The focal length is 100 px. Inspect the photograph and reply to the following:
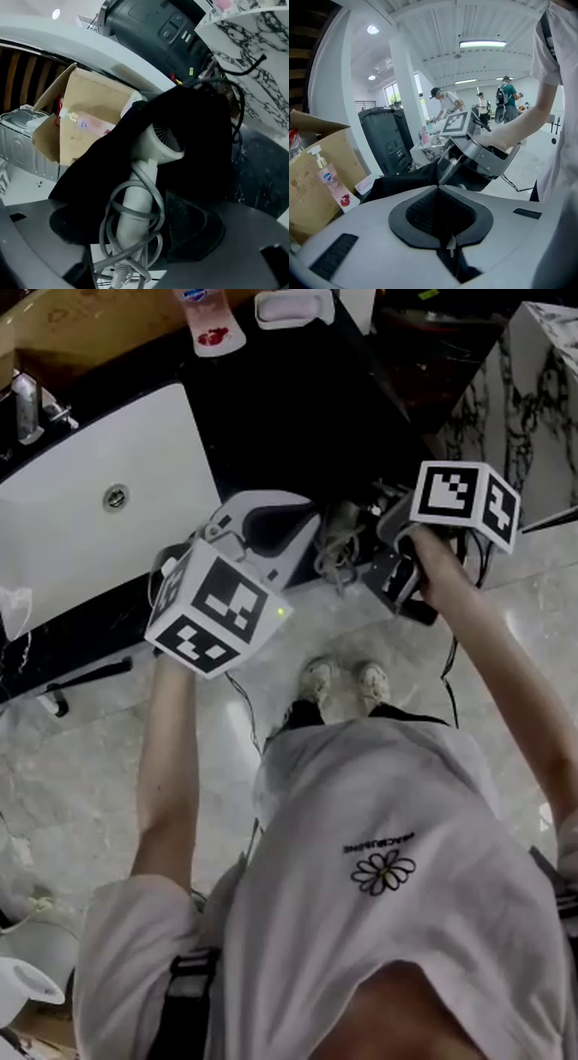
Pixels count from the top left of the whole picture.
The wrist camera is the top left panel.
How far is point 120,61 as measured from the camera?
1.525 feet

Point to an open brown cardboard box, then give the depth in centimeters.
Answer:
(90,103), 35.1 centimeters

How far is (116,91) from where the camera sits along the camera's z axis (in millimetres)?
378

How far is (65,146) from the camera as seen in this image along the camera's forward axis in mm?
417

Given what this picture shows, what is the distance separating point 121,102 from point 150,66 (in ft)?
1.163

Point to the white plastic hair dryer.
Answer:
[145, 173]

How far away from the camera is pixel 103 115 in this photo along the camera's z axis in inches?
15.85

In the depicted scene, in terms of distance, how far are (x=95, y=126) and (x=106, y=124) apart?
0.045m

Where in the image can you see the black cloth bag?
(208, 140)

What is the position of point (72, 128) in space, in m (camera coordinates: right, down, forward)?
(-0.323, -0.070, 0.379)

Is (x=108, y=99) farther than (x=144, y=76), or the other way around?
(x=144, y=76)

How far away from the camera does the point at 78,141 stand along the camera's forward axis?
43.1cm

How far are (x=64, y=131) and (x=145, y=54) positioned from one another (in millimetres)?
788

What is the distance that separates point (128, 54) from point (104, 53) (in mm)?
139

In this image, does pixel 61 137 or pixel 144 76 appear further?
pixel 144 76

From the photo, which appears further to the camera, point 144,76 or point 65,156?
point 144,76

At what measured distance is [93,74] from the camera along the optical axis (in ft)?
1.012

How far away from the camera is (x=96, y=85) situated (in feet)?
1.072

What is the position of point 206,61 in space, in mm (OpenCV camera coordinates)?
(550, -695, 623)

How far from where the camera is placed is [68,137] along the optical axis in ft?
1.303
